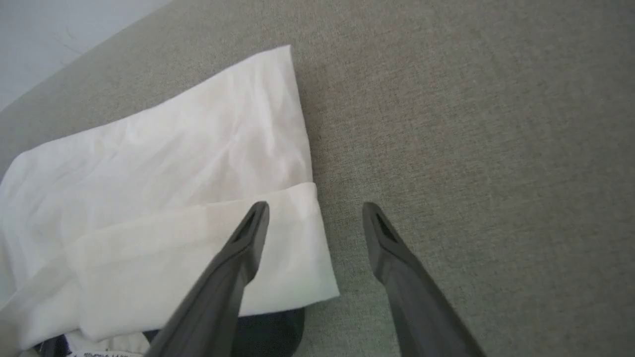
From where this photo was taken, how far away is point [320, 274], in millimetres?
About 124 millimetres from the camera.

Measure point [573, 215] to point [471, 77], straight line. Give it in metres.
About 0.092 metres apart.

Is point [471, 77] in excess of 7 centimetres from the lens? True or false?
True.

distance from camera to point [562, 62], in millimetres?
Depth: 137 millimetres.

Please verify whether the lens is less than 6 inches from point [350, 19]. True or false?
False.

